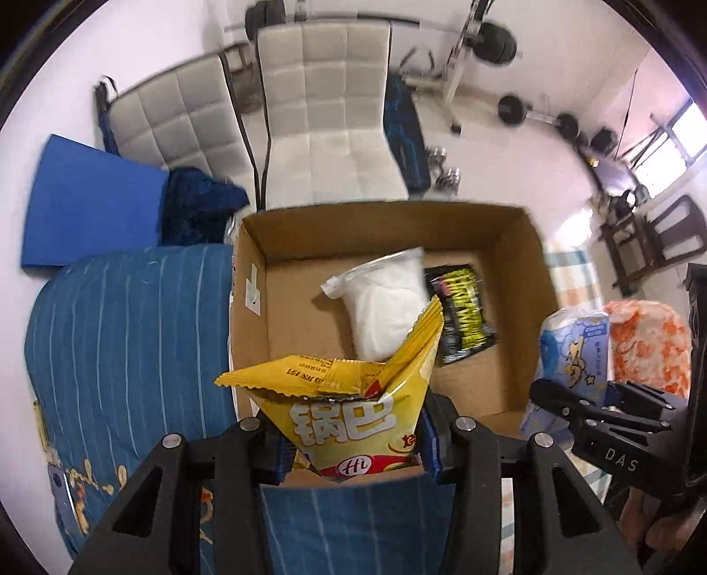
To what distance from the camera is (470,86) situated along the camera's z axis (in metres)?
1.44

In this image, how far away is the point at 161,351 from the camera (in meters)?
0.29

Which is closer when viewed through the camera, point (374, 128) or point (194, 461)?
point (194, 461)

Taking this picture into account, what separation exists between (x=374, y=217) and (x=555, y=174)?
2.04 metres

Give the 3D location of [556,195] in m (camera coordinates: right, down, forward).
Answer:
(1.356, -0.718, 1.350)

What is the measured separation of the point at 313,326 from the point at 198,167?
0.69 metres

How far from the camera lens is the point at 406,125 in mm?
1109

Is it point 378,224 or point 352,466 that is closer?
point 352,466

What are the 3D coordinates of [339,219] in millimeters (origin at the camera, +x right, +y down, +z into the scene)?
(-15, -83, 265)

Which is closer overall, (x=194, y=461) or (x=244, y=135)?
(x=194, y=461)

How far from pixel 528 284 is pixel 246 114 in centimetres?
168.9

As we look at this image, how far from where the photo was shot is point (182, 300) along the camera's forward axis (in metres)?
0.31

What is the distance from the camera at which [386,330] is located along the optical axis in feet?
0.90

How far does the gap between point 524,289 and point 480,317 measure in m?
0.07

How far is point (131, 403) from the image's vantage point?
261 mm

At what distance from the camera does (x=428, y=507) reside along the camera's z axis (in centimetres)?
26.9

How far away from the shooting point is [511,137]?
1454 mm

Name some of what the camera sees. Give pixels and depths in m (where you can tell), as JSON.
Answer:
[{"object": "white soft pack", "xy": [384, 304], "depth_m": 0.276}, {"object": "yellow snack bag", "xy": [348, 411], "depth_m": 0.070}, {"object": "black-and-yellow packet", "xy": [464, 314], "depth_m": 0.306}, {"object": "tissue pack", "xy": [574, 349]}, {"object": "blue striped cloth", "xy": [123, 345], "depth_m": 0.277}, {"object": "open cardboard box", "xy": [251, 335], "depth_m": 0.254}]
